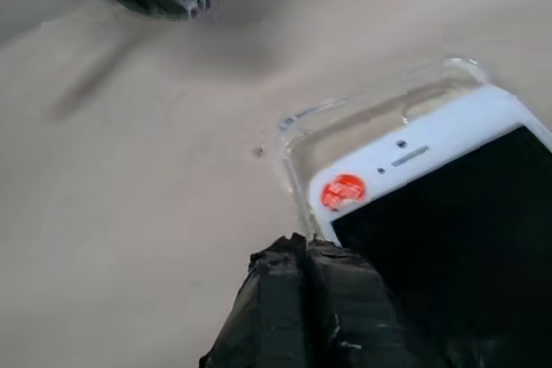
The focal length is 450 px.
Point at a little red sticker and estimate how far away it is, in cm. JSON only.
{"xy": [343, 191], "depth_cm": 12.3}
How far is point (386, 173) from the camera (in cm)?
12.1
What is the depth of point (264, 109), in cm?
14.6
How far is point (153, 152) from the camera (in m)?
0.151
